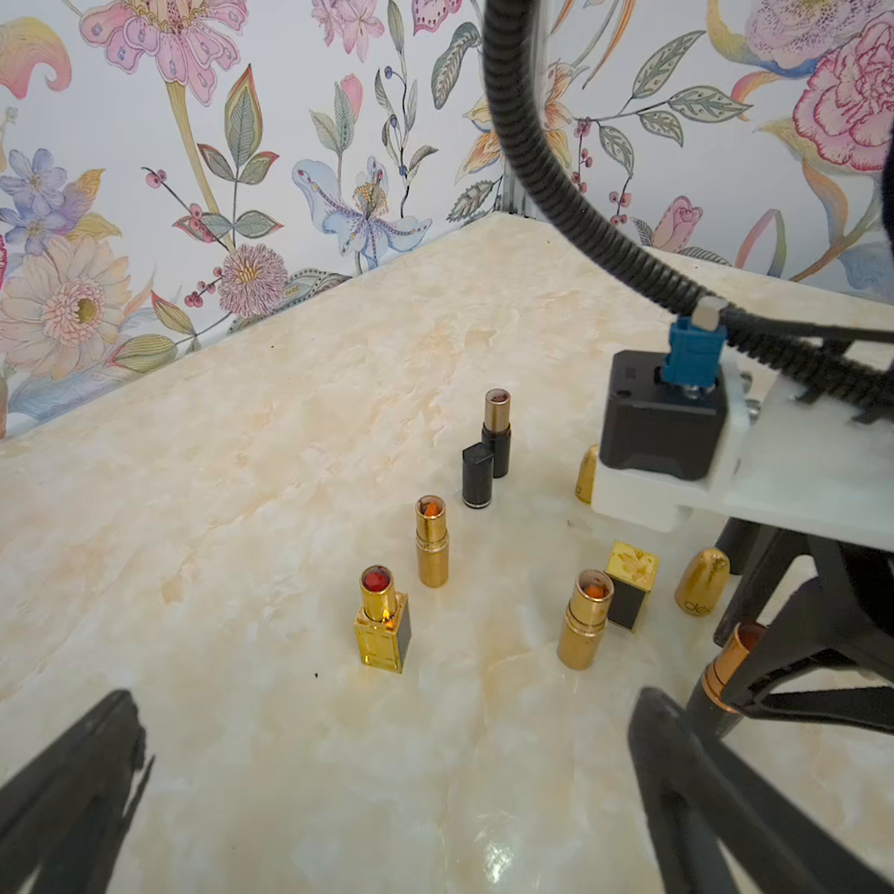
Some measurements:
How much more forward travel do the fingers need to be level with the black cap at x=475, y=454 (m)? Answer in JSON.
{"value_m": 0.234}

How far should I advance the hand so its fingertips are level with the black-and-copper lipstick tube at x=495, y=401 (m)? Answer in JSON.
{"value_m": 0.259}

Which way should the end effector shift to line up with the black cap at x=475, y=454, left or right? Answer in JSON.
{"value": "right"}

To center the gripper on the black-and-copper lipstick tube at x=495, y=401, go left or right? Answer in JSON.
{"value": "right"}

